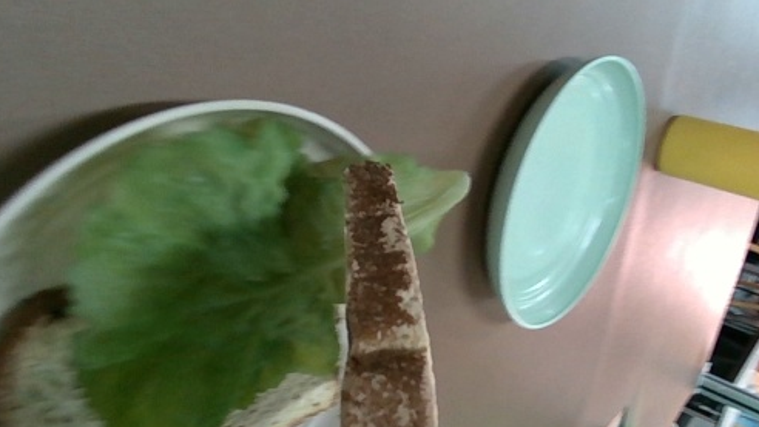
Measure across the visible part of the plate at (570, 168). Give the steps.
Actual span: about 18.8 cm
Edge pixels: (518, 323), (607, 57)
Apparent span = sqrt((607 - 518)^2 + (323 - 57)^2) = 280 px
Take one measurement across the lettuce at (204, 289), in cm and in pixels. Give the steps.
Actual span: about 8.7 cm
Edge pixels: (68, 274), (335, 304)
Apparent span = sqrt((335 - 68)^2 + (304 - 274)^2) = 269 px
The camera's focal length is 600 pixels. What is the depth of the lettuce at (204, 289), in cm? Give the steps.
Depth = focal length * actual span / apparent span = 600 * 8.7 / 269 = 19.4 cm
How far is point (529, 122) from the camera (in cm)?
35.9
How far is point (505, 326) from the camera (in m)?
0.468
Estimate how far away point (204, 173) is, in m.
0.195
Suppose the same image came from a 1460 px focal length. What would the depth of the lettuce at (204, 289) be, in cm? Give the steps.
Depth = focal length * actual span / apparent span = 1460 * 8.7 / 269 = 47.2 cm
